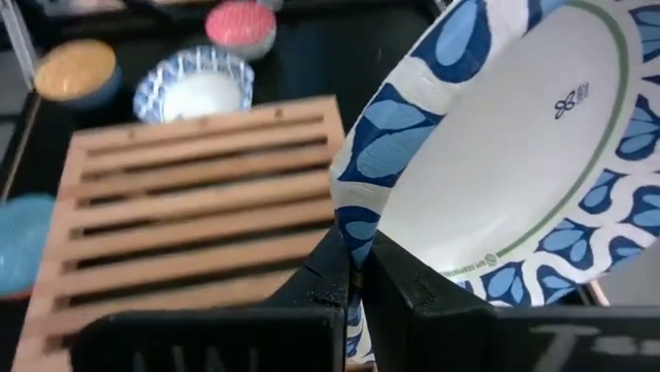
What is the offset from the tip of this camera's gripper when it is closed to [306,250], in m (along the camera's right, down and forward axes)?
(-0.027, 0.031, 0.147)

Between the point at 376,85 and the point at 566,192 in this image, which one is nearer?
the point at 566,192

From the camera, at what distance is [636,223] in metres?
0.158

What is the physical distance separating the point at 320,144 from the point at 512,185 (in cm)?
18.4

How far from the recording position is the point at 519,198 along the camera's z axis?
0.164 meters

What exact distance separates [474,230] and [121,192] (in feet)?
0.913

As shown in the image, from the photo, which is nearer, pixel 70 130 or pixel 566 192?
pixel 566 192

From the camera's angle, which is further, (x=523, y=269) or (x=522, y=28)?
(x=523, y=269)

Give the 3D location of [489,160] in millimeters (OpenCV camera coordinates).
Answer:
(68, -10, 142)

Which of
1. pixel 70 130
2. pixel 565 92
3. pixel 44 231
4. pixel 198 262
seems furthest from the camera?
pixel 70 130

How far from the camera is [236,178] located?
291 mm

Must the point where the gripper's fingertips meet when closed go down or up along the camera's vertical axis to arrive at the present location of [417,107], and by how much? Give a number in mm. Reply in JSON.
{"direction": "up", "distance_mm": 34}

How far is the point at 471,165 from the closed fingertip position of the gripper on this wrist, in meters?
0.063

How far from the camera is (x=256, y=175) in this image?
29.3 centimetres

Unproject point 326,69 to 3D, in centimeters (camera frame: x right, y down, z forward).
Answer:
(-0.4, -20.3, 58.8)

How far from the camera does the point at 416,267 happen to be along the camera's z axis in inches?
2.92

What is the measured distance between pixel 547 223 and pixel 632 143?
51 millimetres

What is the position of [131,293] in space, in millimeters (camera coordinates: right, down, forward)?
(-148, 81, 249)

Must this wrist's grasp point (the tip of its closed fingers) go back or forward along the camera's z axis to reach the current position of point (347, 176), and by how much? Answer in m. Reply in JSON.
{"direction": "back", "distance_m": 0.031}

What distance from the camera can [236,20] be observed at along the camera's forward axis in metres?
0.574

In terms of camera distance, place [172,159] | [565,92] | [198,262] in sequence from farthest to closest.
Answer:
[172,159] > [198,262] > [565,92]

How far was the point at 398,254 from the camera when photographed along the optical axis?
8.1cm

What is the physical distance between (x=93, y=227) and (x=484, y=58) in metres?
0.312

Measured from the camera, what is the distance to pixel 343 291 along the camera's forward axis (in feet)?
0.211

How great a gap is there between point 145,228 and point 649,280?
556 mm

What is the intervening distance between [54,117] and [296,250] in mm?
532

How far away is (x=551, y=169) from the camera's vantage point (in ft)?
0.522
